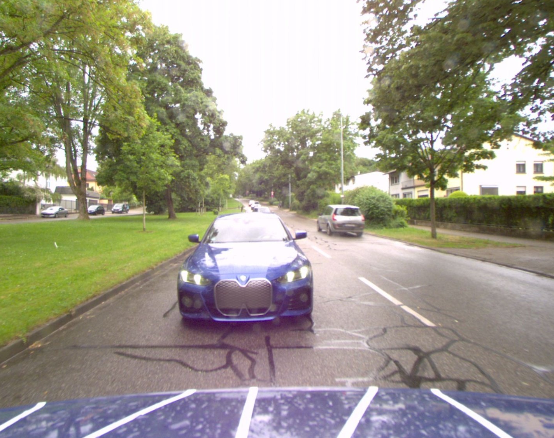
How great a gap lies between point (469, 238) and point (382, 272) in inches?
399

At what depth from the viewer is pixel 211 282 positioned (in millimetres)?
4477

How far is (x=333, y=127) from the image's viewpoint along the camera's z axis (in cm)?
4320

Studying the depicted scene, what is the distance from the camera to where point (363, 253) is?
41.1 ft

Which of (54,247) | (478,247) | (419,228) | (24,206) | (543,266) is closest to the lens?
(543,266)

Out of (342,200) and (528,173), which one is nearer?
(342,200)

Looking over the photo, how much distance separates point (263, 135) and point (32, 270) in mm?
42638

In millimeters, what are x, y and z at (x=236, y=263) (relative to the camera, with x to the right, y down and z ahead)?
(-587, 623, 4993)

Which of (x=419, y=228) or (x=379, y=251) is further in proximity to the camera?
(x=419, y=228)

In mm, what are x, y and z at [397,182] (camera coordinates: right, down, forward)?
(18250, -5624, 55646)

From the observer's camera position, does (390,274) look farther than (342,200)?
No

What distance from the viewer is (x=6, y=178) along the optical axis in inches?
1963

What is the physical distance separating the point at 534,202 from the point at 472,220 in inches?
170

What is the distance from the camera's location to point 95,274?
782 centimetres

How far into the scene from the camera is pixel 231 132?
1114 inches

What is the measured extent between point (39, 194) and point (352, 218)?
4201 centimetres

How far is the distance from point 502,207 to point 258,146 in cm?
3557

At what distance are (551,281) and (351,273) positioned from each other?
4.31 meters

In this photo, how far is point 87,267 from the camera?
8405 millimetres

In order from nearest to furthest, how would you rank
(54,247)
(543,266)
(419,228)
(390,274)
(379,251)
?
(390,274) < (543,266) < (54,247) < (379,251) < (419,228)

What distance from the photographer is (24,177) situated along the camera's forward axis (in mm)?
46369

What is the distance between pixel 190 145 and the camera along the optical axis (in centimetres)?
2652

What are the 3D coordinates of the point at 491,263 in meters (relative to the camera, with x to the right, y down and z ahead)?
(6.18, 1.27, 10.76)
